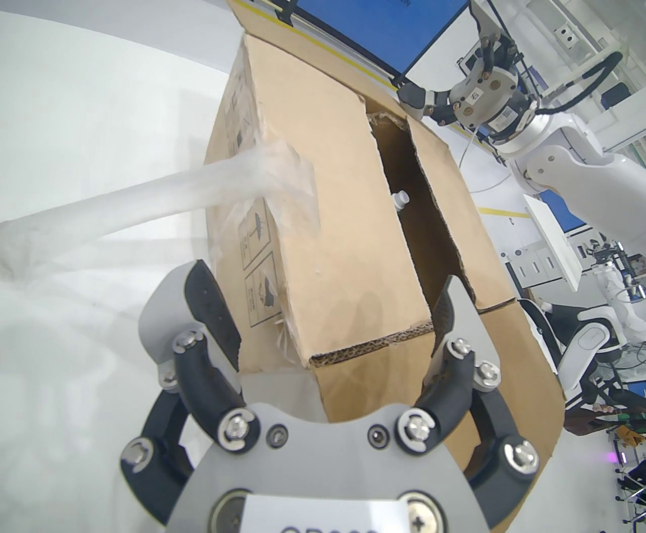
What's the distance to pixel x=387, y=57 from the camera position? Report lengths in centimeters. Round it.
236 centimeters
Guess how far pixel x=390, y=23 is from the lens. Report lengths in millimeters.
2047 millimeters
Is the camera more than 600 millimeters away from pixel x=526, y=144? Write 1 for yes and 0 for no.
0
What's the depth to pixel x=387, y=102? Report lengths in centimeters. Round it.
27 centimeters
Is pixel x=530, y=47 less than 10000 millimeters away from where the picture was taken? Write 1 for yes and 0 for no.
1
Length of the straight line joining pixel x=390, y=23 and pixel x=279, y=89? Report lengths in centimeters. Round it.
287 centimeters
